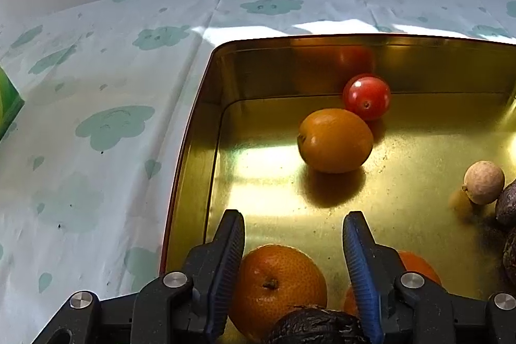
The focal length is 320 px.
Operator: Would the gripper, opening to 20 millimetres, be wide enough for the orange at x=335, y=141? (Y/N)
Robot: N
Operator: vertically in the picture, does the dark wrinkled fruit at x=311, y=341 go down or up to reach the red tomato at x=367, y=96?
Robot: up
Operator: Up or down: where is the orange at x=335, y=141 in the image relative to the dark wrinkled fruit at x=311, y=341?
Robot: up
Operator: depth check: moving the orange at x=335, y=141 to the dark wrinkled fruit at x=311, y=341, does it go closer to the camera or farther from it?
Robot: closer
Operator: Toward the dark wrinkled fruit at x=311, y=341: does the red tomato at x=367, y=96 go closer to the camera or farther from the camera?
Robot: closer
